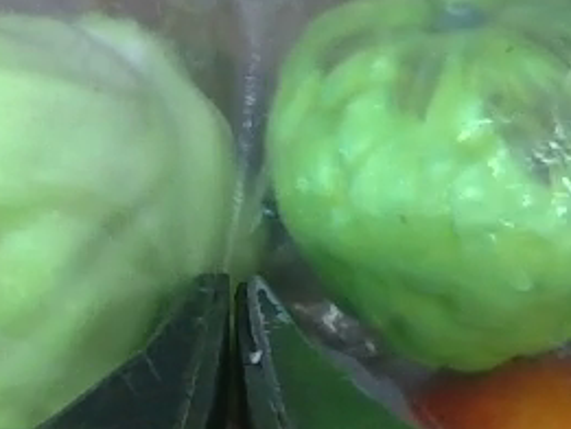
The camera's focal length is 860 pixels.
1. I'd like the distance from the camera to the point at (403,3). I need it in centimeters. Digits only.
13.9
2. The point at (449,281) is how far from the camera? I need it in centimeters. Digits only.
12.9
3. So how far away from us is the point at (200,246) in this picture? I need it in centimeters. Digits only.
13.6
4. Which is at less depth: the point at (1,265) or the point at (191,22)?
point at (1,265)
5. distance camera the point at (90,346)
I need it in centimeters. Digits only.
12.5
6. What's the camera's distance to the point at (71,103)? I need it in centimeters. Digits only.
13.0
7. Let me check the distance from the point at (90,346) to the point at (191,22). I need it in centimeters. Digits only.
8.0
